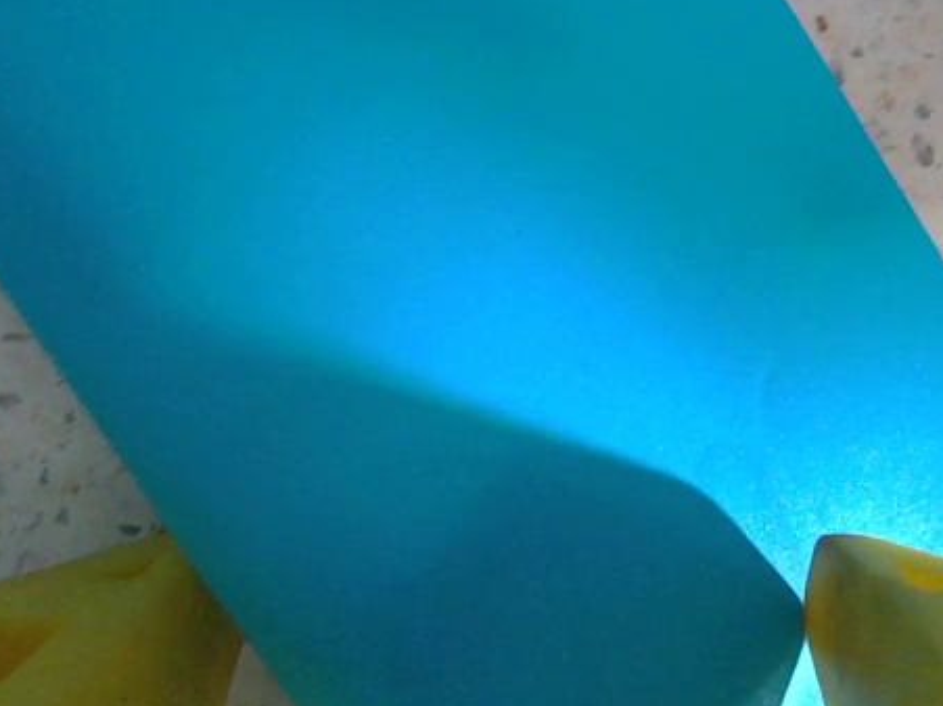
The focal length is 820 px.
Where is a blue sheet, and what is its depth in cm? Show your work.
Position in the image: (431, 191)
Opposite edges: (154, 502), (834, 83)
Size in the image = √((834 - 154)² + (502 - 83)²) = 799 px
Physical size ≈ 9.6 cm
Depth = focal length · physical size / size in the image = 820 · 9.6 / 799 = 9.9 cm
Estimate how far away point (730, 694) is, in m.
0.093
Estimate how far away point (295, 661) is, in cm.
8.3
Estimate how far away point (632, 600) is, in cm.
9.0
